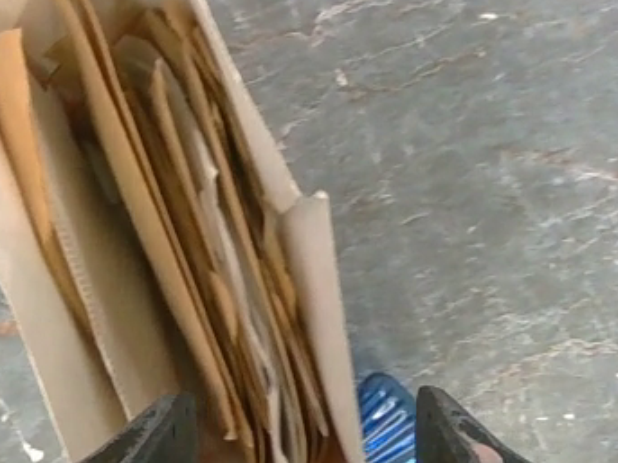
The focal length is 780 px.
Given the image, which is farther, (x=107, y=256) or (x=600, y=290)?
(x=600, y=290)

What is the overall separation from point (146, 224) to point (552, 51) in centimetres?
18.6

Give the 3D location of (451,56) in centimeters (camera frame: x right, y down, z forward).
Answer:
(5.3, -6.4, 29.6)

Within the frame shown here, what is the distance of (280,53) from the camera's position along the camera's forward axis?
11.50 inches

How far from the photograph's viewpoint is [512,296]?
0.966 ft

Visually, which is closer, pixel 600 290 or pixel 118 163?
pixel 118 163

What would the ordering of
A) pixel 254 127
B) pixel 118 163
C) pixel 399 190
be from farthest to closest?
pixel 399 190 → pixel 118 163 → pixel 254 127

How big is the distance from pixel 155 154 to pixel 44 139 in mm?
28

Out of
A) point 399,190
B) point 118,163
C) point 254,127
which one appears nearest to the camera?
point 254,127

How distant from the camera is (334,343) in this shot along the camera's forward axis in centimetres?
16.4

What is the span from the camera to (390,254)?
0.958 ft

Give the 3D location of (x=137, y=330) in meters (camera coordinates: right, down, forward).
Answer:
(-0.041, 0.024, 0.186)

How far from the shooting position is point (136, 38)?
0.598ft

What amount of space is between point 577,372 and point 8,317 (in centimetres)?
21.4

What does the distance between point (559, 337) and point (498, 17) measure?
0.12m

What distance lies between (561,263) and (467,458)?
209 millimetres

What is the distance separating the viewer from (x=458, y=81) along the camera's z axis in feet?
0.97

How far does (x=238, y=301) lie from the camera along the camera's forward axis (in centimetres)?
17.1

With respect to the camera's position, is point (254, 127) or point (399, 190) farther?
point (399, 190)

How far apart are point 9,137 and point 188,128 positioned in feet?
0.13

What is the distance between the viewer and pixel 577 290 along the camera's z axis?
0.30 meters

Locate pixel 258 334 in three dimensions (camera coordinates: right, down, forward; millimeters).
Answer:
(-11, 23, 172)

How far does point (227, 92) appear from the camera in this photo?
0.17 meters
